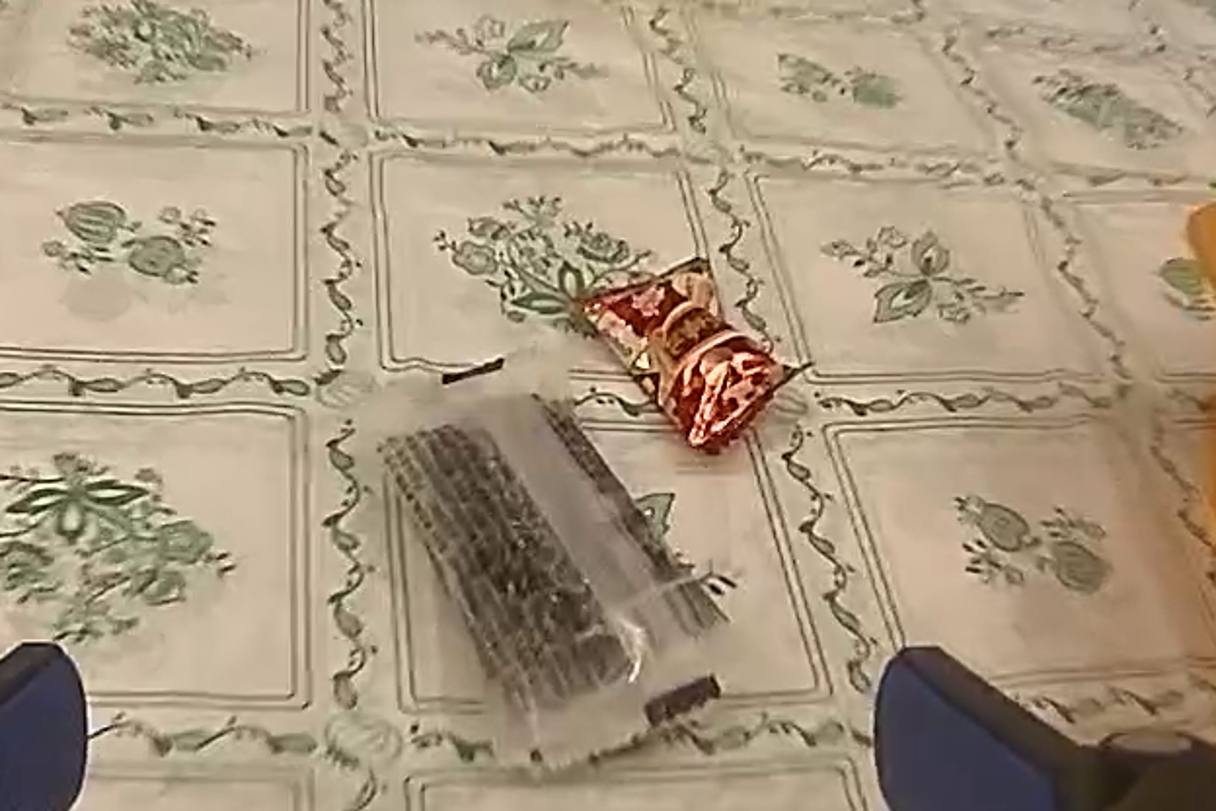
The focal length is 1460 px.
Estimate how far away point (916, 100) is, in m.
0.426
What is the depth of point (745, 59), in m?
0.430
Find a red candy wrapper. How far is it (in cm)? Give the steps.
Pixel: (667, 324)
Endpoints: (632, 278), (752, 419)
Span in pixels = sqrt((752 - 632)**2 + (419 - 278)**2) = 185 px
True span ~ 4.3 cm
Depth = focal length * true span / span in pixels = 1460 * 4.3 / 185 = 33.9 cm
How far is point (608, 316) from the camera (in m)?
0.333
